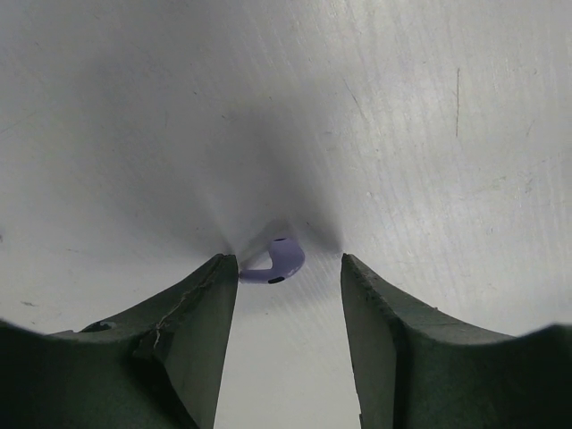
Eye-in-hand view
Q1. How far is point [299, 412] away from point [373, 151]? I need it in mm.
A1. 189 mm

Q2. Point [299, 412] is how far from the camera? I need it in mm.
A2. 234 mm

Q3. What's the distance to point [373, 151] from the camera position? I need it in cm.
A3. 12.8 cm

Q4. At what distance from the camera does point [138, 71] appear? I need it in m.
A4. 0.109 m

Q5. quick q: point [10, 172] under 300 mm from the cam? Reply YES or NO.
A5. YES

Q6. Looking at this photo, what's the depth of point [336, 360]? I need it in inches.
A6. 7.9 in

